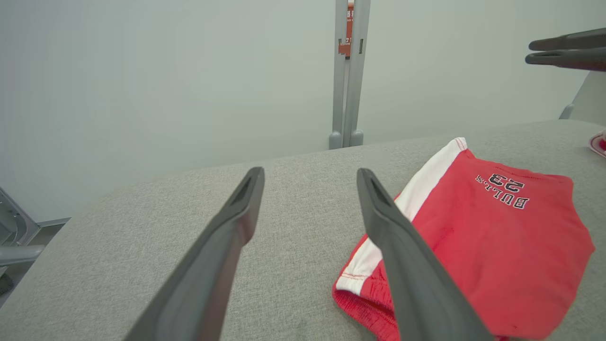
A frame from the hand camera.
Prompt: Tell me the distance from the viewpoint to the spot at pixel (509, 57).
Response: 69.5 centimetres

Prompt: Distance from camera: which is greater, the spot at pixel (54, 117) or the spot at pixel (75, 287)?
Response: the spot at pixel (54, 117)

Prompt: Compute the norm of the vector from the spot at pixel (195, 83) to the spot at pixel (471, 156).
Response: 60.9 centimetres

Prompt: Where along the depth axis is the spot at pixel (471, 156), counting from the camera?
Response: 35.3 centimetres

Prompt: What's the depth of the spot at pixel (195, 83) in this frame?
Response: 57.8 centimetres

